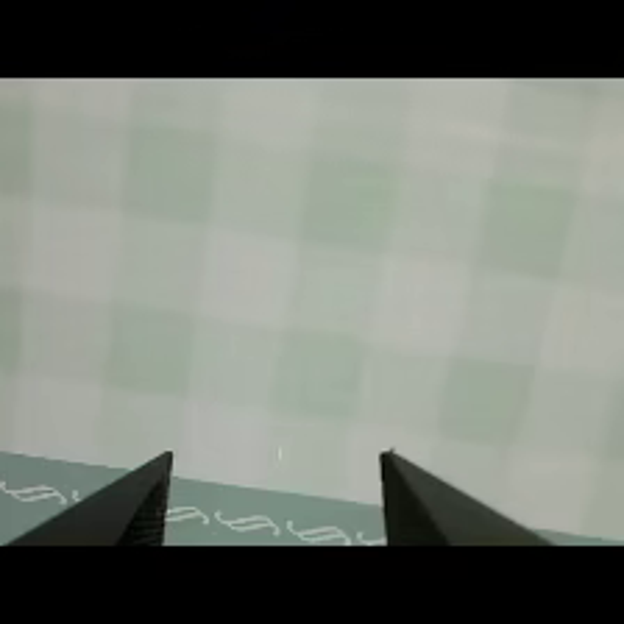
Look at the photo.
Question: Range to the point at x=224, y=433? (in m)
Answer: 0.312 meters or so.

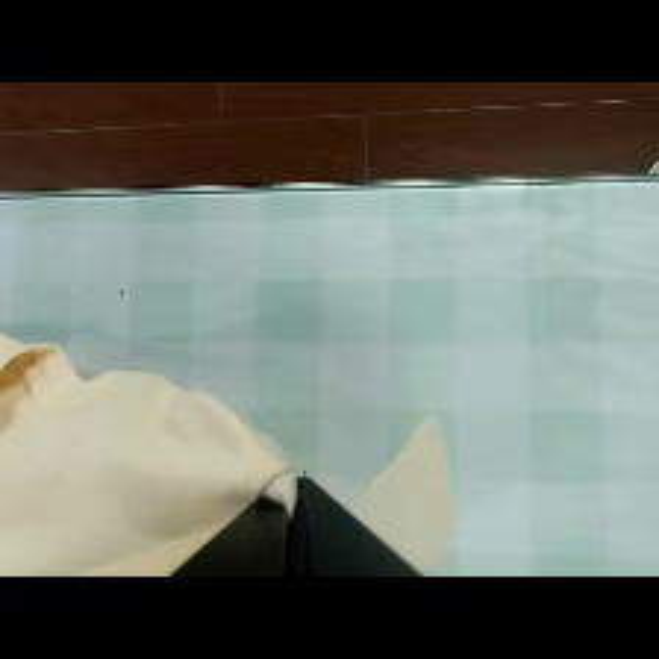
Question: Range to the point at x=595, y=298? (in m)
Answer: 0.385 meters or so.

